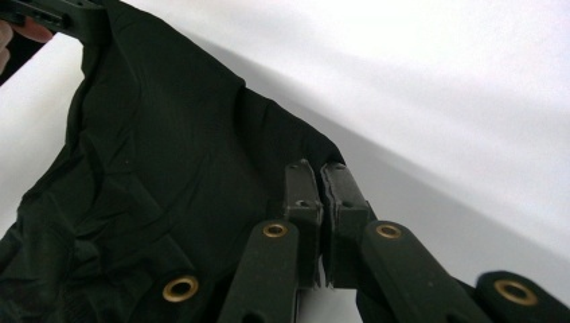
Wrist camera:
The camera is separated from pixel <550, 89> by one hundred forty-three millimetres.
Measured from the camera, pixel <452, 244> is one hundred twenty-nine millimetres away.
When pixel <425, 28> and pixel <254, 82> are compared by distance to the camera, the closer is pixel <425, 28>.
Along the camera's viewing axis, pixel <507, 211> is one hundred twenty-seven millimetres out.
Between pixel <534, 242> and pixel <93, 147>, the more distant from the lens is pixel <93, 147>.
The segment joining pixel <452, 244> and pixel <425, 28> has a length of one hundred thirty-six millimetres.
